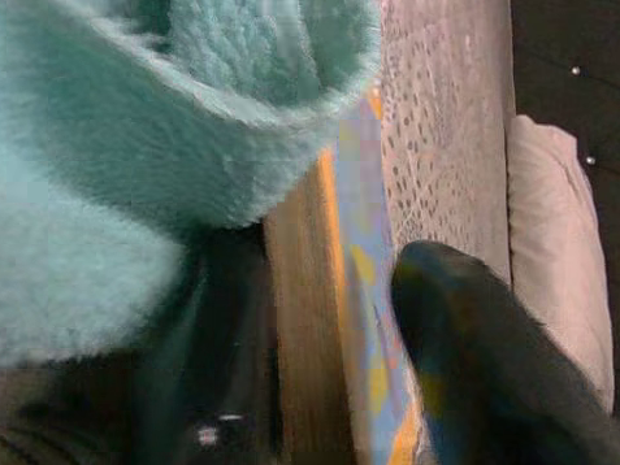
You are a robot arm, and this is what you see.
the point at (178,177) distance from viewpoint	6.9cm
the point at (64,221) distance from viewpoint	6.4cm
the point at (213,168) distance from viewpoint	6.8cm
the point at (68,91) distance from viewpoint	6.0cm
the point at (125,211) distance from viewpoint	7.0cm
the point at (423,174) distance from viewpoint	32.1cm
